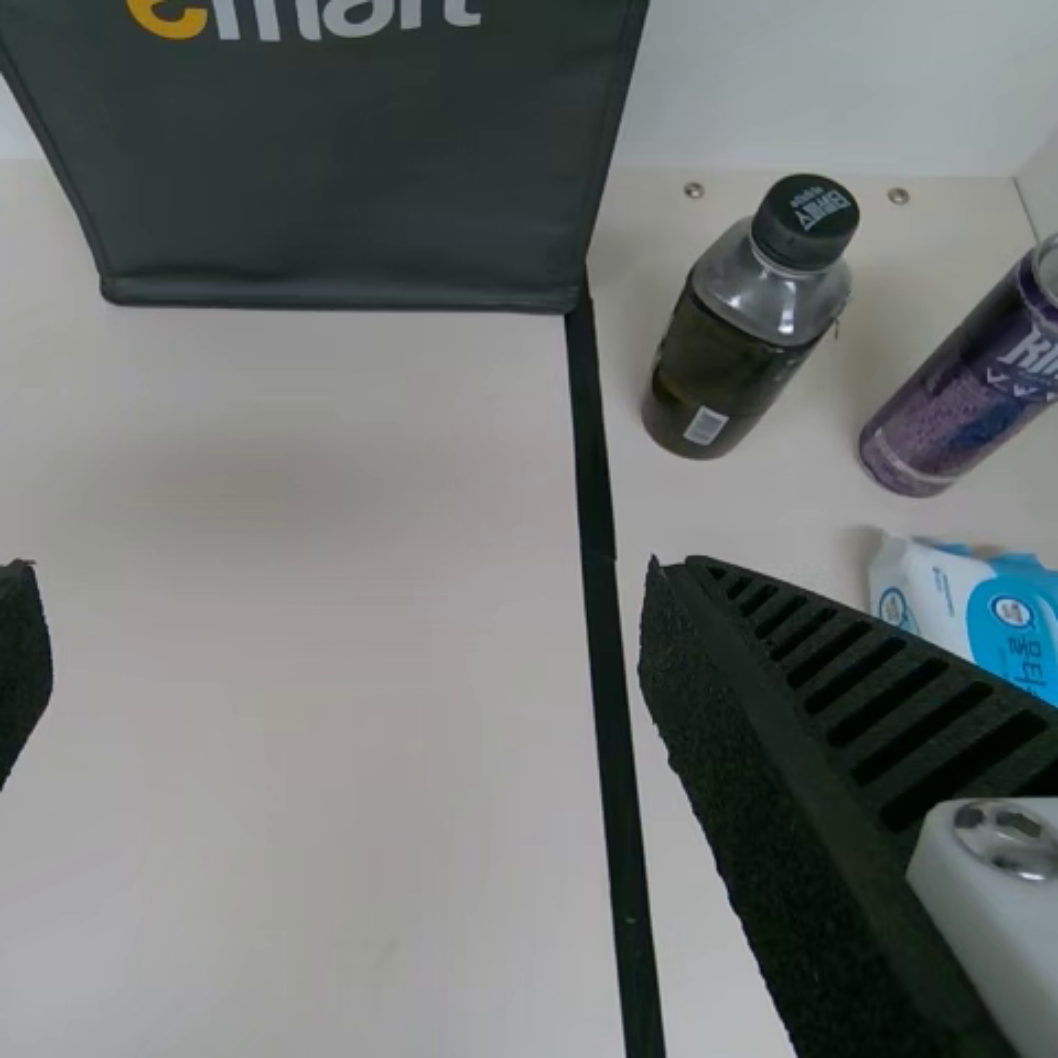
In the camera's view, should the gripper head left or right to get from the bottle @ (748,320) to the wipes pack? Right.
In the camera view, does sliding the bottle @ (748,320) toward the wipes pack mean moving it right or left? Right.
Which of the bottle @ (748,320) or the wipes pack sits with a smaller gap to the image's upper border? The bottle.
